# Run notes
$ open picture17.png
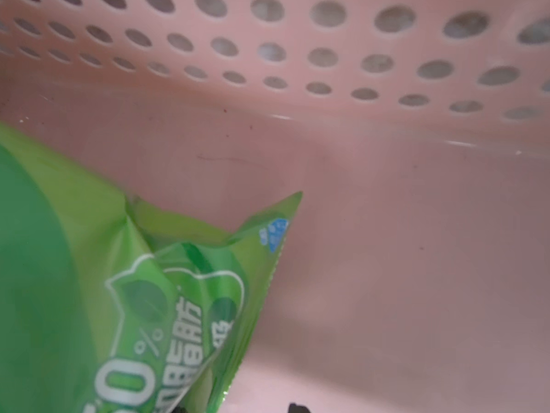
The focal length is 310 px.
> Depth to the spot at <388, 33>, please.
Approx. 8.4 cm.
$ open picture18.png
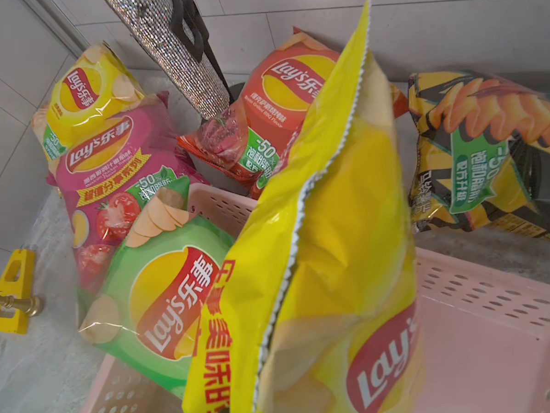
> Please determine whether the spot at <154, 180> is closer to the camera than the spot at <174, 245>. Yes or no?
No.
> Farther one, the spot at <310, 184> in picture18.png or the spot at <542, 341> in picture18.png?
The spot at <542, 341> in picture18.png.
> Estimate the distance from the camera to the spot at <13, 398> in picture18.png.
Approx. 37.9 cm.
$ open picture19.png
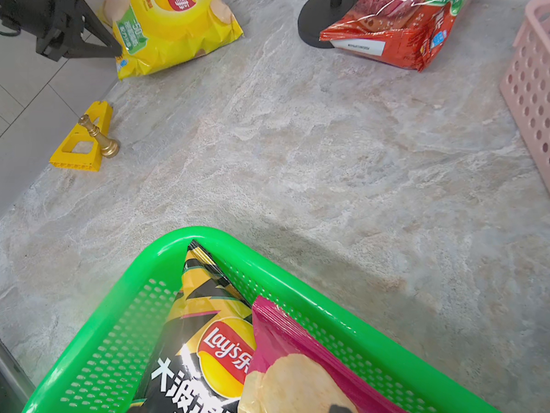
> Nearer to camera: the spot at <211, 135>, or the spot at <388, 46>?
The spot at <388, 46>.
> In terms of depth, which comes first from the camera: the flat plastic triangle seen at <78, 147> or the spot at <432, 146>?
The spot at <432, 146>.
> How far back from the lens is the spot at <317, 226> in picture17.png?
Approx. 13.1 cm.
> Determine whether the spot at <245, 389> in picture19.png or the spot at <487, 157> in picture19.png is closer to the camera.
The spot at <245, 389> in picture19.png.
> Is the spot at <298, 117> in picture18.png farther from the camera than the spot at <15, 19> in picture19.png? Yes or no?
No.
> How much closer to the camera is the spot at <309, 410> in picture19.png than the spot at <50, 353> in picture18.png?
23.0 cm.
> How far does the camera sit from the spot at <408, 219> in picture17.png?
Approx. 12.8 cm.
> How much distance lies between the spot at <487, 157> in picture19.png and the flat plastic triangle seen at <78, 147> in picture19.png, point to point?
Approx. 58.4 cm.
